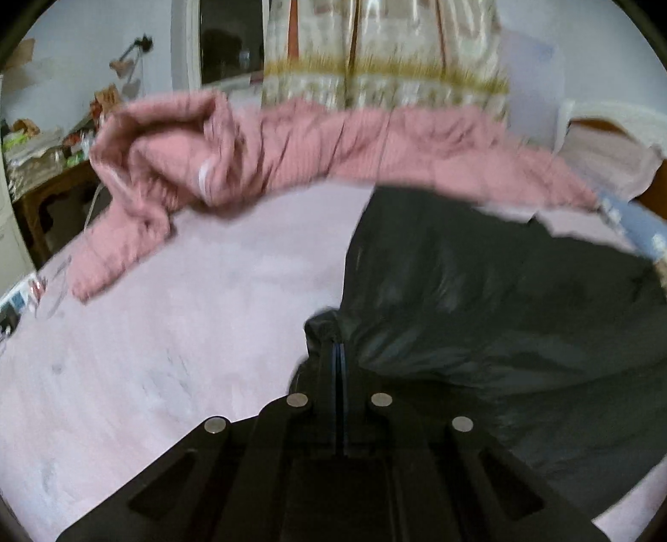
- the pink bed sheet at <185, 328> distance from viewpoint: 22.2 cm
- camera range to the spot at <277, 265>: 30.5 cm
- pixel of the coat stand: no coat stand visible
